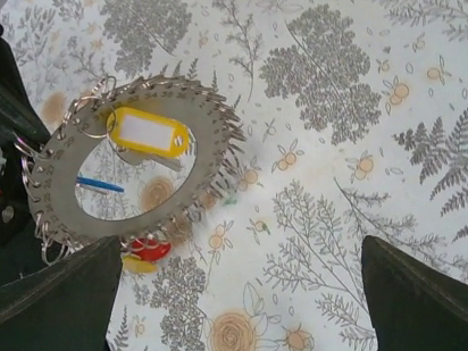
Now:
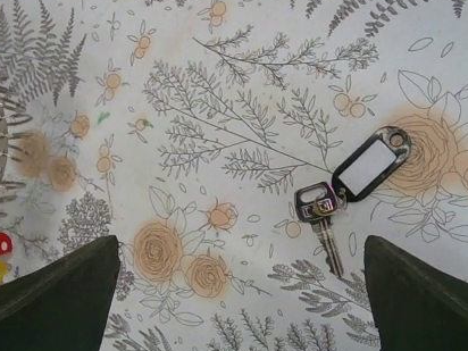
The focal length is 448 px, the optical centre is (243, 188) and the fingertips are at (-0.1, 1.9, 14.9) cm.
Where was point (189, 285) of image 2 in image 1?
out of view
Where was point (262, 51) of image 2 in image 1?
[390, 222]
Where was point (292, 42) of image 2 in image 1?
[418, 228]
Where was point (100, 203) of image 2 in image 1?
[199, 272]
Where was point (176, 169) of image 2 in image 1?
[276, 281]
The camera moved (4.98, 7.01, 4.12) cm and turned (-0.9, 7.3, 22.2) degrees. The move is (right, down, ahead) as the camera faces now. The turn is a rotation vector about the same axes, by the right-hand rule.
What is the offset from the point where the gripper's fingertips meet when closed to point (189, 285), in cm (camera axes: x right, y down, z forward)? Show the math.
Same point in image 1: out of view, so can't triangulate
Estimated depth ≈ 28.6 cm
Right of the camera = (x − centre x) × depth ÷ focal length = (189 − 243) × 28.6 ÷ 448 = -3.4 cm
Down from the camera = (y − centre y) × depth ÷ focal length = (285 − 188) × 28.6 ÷ 448 = 6.2 cm
From the fingertips = (right, down, depth) − fingertips = (-3.4, 6.2, 28.6) − (-0.1, 1.9, 14.9) = (-3.3, 4.3, 13.7) cm
Between the fingers? no
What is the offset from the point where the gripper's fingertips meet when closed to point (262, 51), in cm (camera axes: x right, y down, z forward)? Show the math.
Same point in image 1: (390, 222)
Lens distortion: small
Without the rotation = (390, 222) rotated by (0.9, -7.3, -22.2) degrees = (331, 169)
Parallax in y = 169 − 51 = 118 px
Pixels from centre = 169 − 188 = -19 px
Depth = (focal length × move down − pixels from centre × move ahead) ÷ parallax = (448 × 7.01 − (-19) × 4.12) ÷ 118 = (3140.48 − (-78.28)) ÷ 118 = 3218.76 ÷ 118 = 27.3 cm
Right of the camera = (x − centre x) × depth ÷ focal length = (262 − 243) × 27.3 ÷ 448 = 1.2 cm
Down from the camera = (y − centre y) × depth ÷ focal length = (51 − 188) × 27.3 ÷ 448 = -8.3 cm
From the fingertips = (right, down, depth) − fingertips = (1.2, -8.3, 27.3) − (-0.1, 1.9, 14.9) = (1.3, -10.2, 12.4) cm
Between the fingers? no
